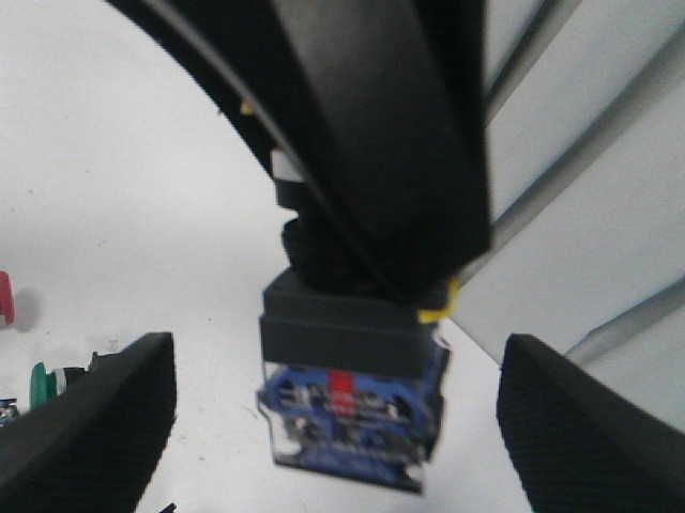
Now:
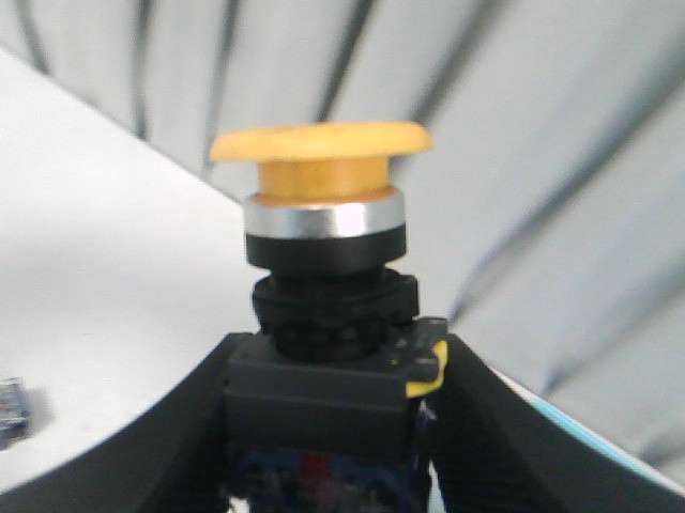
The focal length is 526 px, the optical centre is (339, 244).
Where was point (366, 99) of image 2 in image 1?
[508, 148]
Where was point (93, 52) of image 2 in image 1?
hidden
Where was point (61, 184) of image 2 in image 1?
[194, 173]
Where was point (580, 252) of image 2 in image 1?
out of view
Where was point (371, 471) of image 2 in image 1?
on the gripper
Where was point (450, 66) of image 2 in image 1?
[602, 132]
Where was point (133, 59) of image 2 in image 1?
hidden
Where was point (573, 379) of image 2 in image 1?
hidden
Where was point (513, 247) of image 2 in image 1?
[626, 320]
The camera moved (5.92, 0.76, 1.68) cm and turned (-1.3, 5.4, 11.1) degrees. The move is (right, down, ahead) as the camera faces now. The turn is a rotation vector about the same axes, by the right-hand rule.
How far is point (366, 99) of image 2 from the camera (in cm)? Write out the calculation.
Match in image 1: (508, 148)
Lens distortion: small
With the camera's turn undone = (508, 148) rotated by (1.3, -5.4, -11.1) degrees = (434, 113)
Shift in x = 434 - 366 = 68 px
Pixels from centre = 434 - 339 = 95 px
Depth = (focal length * move right - pixels from centre * move ahead) / shift = (526 * 5.92 - 95 * 1.68) / 68 = (3113.92 - 159.6) / 68 = 2954.32 / 68 = 43.4 cm
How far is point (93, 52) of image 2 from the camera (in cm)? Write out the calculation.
Match in image 1: hidden, so can't triangulate
Depth by eye: about 58.9 cm
